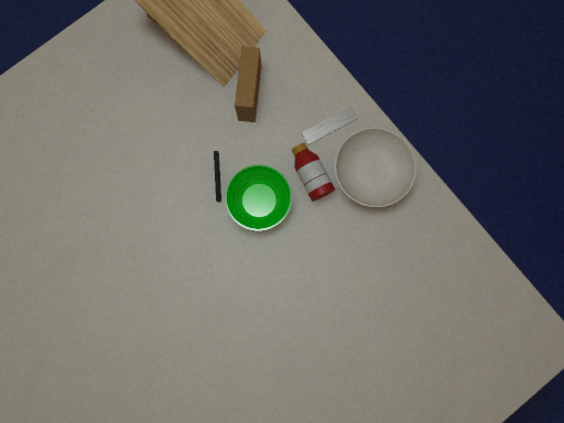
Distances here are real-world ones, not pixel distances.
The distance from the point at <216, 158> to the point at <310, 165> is 7 inches.
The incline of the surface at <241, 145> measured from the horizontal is 0 degrees.
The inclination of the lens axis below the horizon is 81 degrees.
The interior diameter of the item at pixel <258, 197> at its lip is 5 inches.
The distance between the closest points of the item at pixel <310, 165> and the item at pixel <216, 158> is 6 inches.
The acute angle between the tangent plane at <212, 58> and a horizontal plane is 42 degrees.
